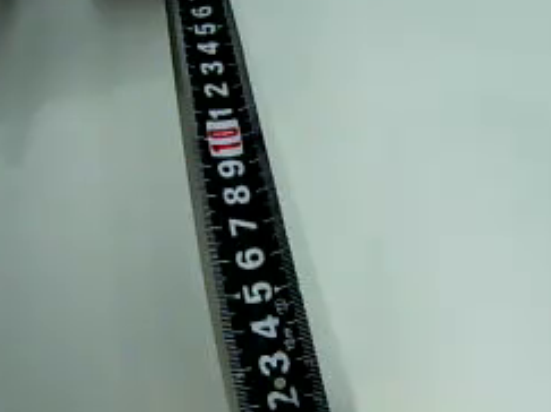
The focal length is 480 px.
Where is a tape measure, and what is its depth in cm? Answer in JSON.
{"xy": [257, 304], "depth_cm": 12.1}
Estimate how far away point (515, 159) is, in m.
0.15
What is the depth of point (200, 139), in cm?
14.4
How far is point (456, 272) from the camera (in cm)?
14.1
